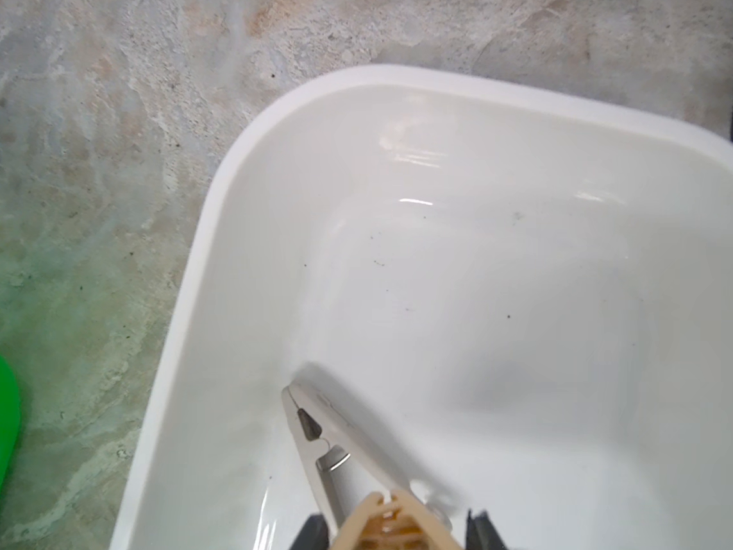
Depth estimate for the point at (x=679, y=86), please.
6.6 inches.
For this image, determine the depth of the point at (x=580, y=169).
5.0 inches.
Give the depth of the point at (x=399, y=252) relative to the camera.
6.9 inches.
If you measured straight from the point at (x=300, y=202) to the point at (x=6, y=250) with a ruler, what would you get?
6.3 inches.
the point at (x=6, y=250) or the point at (x=300, y=202) nearer to camera
The point at (x=300, y=202).
